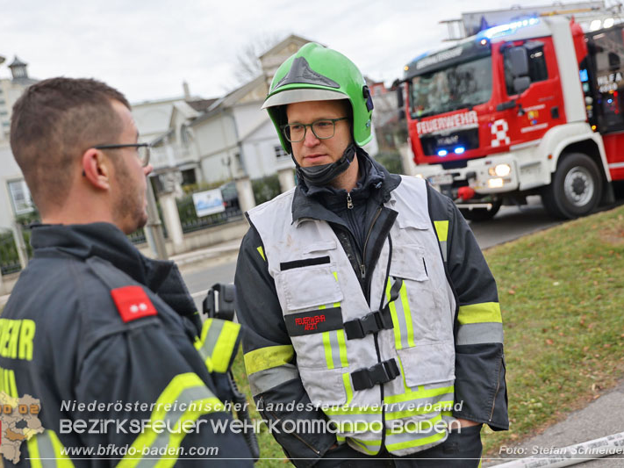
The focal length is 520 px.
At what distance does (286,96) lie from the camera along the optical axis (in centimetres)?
203

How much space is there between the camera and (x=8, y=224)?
81.5ft

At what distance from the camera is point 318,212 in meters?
1.90

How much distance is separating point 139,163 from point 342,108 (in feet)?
3.38

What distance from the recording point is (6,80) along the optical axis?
33.3m

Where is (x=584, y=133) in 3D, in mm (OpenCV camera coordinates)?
(4791, -1758, 9201)

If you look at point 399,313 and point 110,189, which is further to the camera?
point 399,313

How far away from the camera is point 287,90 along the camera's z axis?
2031 millimetres

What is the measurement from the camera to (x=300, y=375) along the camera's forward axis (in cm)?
186

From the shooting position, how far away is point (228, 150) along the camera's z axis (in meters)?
32.3

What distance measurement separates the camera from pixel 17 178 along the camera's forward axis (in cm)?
2475

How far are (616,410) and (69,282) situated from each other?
3449mm

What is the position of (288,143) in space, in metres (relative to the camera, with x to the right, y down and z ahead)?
(-0.11, -0.42, 2.37)

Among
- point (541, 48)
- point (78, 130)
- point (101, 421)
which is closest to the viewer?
point (101, 421)

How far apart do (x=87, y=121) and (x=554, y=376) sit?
376cm

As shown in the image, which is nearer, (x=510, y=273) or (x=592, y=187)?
(x=510, y=273)

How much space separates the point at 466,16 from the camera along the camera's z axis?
38.1 ft

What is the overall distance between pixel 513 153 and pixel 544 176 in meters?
0.64

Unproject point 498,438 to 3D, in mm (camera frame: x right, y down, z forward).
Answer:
(1197, 1310, 3342)

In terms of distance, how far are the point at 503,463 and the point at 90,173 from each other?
9.42ft

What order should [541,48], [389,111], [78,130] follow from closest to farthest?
[78,130] → [541,48] → [389,111]

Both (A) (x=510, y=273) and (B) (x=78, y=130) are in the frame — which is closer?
(B) (x=78, y=130)

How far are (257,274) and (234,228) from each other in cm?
1641
